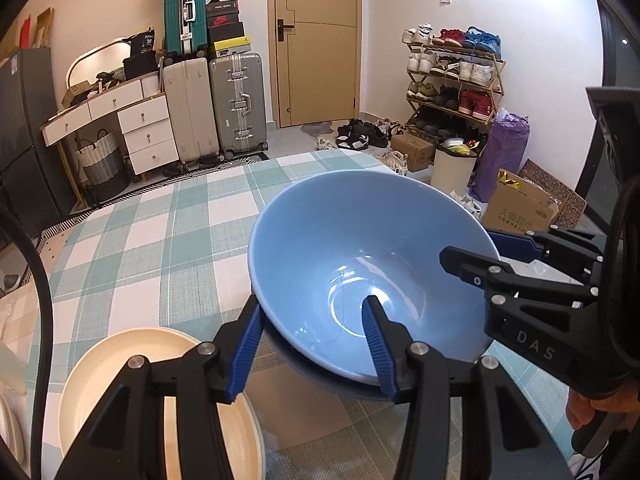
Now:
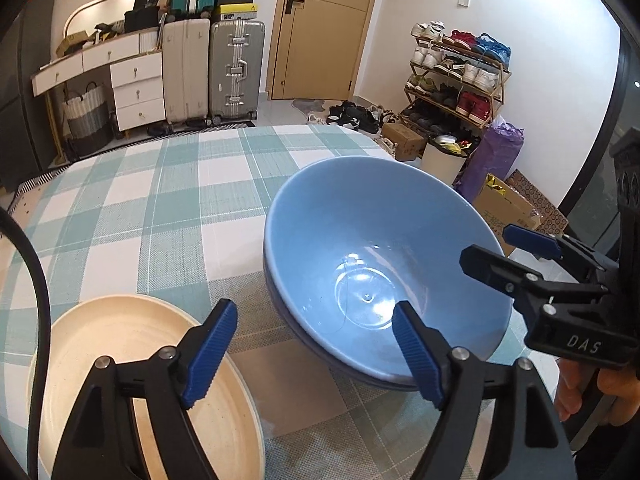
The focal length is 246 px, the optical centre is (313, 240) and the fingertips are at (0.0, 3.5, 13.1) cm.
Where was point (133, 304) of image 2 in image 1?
[154, 336]
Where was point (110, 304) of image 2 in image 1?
[133, 337]
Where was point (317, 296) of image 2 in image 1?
[311, 309]
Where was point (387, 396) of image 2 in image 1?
[391, 409]
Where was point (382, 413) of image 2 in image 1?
[388, 425]
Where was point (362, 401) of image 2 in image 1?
[367, 414]
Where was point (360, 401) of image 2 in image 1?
[365, 414]
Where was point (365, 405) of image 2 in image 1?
[369, 418]
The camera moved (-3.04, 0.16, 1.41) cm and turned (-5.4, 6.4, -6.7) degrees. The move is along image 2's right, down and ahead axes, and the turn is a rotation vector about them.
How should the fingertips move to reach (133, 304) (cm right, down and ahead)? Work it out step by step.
In image 1: (154, 336)
Lens distortion: too large to triangulate
Estimated depth ≈ 16.6 cm
Right of the camera ≈ -15.6 cm
Down from the camera ≈ 5.6 cm
Offset = (right, down, depth) - fingertips = (-15.6, 5.6, 16.6) - (0.0, 3.5, 13.1) = (-15.6, 2.1, 3.5) cm
Between the fingers? no
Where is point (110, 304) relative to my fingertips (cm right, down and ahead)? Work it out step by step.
In image 1: (133, 337)
Lens distortion: noticeable, but triangulation still works here
Corrected for the turn = (133, 337) rotated by (5.4, -6.4, 6.7) degrees = (83, 295)
Parallax in x = 83 - 110 = -27 px
Pixels from centre = 83 - 313 = -230 px
Depth = (focal length × move right - pixels from centre × move ahead) / parallax = (246 × (-3.04) - (-230) × 1.41) / (-27) = (-747.84 - (-324.3)) / (-27) = -423.54 / (-27) = 15.7 cm
Right of the camera ≈ -18.2 cm
Down from the camera ≈ 5.8 cm
Offset = (right, down, depth) - fingertips = (-18.2, 5.8, 15.7) - (0.0, 3.5, 13.1) = (-18.2, 2.3, 2.6) cm
Between the fingers? no
